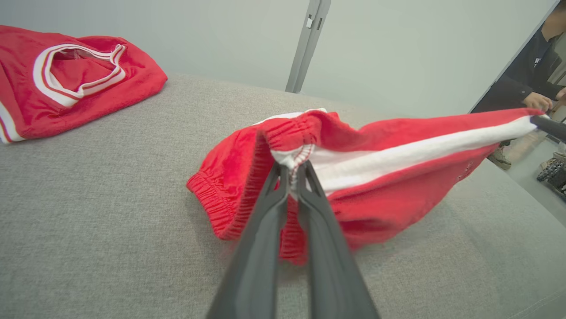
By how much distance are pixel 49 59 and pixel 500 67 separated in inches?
57.26

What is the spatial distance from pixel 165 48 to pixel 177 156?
54.1cm

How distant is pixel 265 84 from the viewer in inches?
29.30

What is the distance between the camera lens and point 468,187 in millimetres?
361

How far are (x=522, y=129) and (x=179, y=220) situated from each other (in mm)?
303

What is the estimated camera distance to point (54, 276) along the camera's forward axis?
5.16 inches

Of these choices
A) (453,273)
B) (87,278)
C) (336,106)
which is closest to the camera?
(87,278)

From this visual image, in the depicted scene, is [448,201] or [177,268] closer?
[177,268]

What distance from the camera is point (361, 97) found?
874 millimetres

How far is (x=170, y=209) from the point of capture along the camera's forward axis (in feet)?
0.61

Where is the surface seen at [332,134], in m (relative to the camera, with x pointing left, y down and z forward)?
(-0.028, -0.010, 0.119)

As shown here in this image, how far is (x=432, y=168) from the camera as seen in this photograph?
0.15 meters

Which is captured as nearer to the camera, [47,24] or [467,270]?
[467,270]

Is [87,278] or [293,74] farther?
[293,74]

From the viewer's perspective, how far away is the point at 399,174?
14.2cm

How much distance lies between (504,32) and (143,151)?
1291 millimetres

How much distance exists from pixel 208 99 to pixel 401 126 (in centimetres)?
27.8

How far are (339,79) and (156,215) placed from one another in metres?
0.77

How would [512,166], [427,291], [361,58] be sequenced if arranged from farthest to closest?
1. [512,166]
2. [361,58]
3. [427,291]

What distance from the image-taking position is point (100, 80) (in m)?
0.25

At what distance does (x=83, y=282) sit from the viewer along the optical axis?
135mm

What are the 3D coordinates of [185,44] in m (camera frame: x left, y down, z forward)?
(0.281, -0.316, 0.618)

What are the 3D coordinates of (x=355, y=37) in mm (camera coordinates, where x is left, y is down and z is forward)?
(-248, -386, 718)
